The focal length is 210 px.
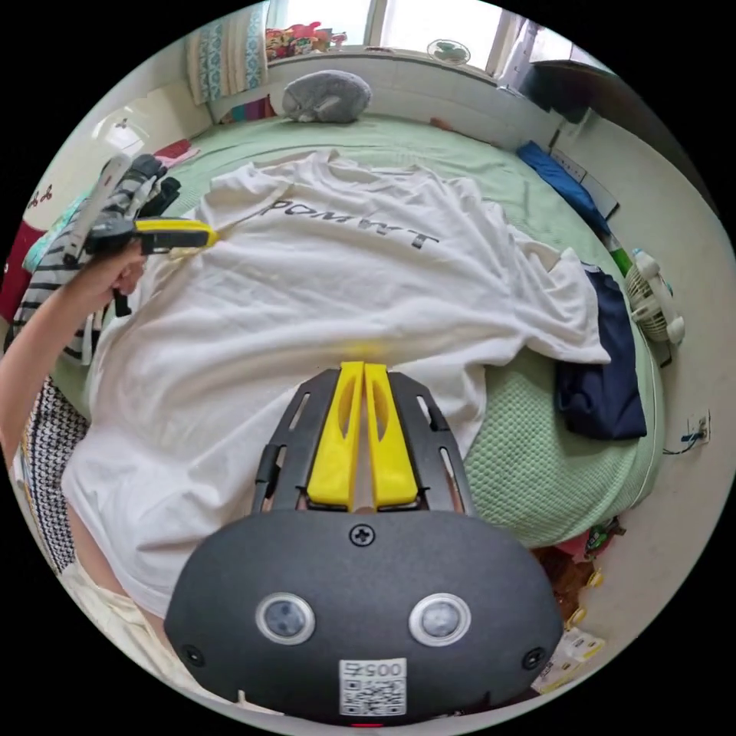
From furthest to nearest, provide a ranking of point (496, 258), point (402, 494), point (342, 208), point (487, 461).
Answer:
point (342, 208), point (496, 258), point (487, 461), point (402, 494)

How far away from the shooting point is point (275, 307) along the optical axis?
179 millimetres

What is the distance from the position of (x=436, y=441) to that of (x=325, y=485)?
42 mm

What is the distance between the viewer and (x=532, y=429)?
0.562 feet

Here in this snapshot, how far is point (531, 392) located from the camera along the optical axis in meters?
0.18

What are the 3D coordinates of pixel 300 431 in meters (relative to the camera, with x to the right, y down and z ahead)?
(-0.027, 0.022, 0.077)

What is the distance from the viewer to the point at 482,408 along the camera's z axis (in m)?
0.16

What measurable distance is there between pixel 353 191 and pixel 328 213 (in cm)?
6.6

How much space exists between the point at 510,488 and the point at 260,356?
0.25m

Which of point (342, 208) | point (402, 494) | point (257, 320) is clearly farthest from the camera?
point (342, 208)

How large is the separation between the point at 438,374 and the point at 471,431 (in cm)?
5.3

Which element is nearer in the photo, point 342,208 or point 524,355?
point 524,355

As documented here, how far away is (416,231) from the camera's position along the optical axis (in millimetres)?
208

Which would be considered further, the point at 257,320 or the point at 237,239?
the point at 237,239

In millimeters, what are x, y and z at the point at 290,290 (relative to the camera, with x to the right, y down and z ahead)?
(-75, -77, 185)

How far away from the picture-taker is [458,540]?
0.138ft

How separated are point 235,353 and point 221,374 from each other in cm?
2.3

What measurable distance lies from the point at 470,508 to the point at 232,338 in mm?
205

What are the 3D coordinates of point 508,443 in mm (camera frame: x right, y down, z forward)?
(122, 62, 160)

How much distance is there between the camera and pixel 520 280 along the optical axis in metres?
0.21

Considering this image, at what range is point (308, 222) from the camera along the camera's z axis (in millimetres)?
215

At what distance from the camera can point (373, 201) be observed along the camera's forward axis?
0.738ft

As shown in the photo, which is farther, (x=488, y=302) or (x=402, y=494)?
(x=488, y=302)
